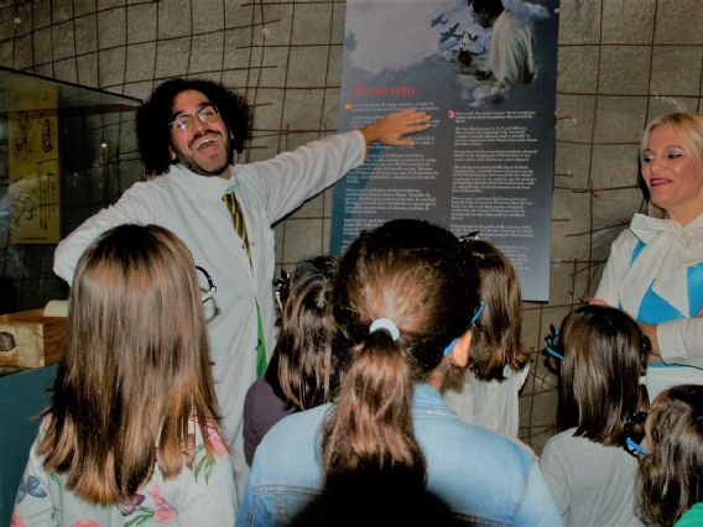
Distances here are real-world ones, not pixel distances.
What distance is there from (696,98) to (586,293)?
86 centimetres

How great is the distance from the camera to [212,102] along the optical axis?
259 cm

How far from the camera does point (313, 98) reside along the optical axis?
2.73 metres

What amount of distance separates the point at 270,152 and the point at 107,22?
1.09 meters

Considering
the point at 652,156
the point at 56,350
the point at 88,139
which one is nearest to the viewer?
the point at 652,156

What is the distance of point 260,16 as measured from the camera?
277 cm

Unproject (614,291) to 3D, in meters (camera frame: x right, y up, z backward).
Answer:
(0.94, -0.10, -2.14)

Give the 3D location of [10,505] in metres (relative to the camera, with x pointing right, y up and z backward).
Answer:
(-1.21, -0.86, -2.19)

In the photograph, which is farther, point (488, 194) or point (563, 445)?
point (488, 194)

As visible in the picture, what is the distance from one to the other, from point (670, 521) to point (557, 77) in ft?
5.59

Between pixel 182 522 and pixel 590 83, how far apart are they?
2128mm

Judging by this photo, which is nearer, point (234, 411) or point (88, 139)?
point (234, 411)

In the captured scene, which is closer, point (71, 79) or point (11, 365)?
point (11, 365)

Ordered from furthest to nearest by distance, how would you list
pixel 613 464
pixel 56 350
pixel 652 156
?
pixel 56 350
pixel 652 156
pixel 613 464

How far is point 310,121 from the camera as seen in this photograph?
2732mm

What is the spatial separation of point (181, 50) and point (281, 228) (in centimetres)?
99

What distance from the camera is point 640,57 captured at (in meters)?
2.34

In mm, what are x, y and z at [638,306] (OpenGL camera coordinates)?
(983, -146, -2056)

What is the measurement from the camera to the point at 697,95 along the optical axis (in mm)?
2302

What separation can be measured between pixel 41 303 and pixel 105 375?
63.3 inches

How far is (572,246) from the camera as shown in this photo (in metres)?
2.43

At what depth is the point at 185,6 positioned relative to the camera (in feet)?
9.50

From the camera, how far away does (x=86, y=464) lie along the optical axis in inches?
50.8
